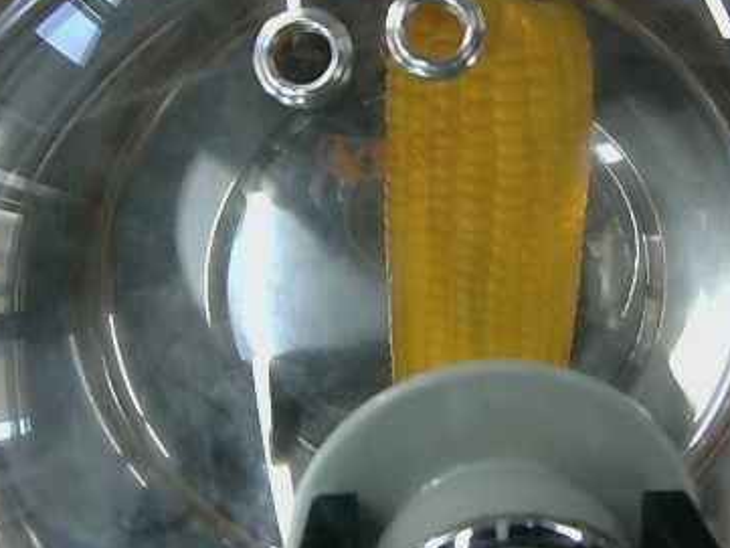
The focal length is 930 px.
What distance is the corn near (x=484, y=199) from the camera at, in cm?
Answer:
21 centimeters
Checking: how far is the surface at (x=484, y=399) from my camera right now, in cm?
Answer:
15 centimeters
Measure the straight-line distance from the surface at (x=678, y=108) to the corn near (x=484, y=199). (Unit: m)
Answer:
0.06 meters
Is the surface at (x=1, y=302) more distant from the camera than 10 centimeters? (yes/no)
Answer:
Yes
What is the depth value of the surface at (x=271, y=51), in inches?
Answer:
8 inches
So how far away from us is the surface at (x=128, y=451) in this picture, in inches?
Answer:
9 inches
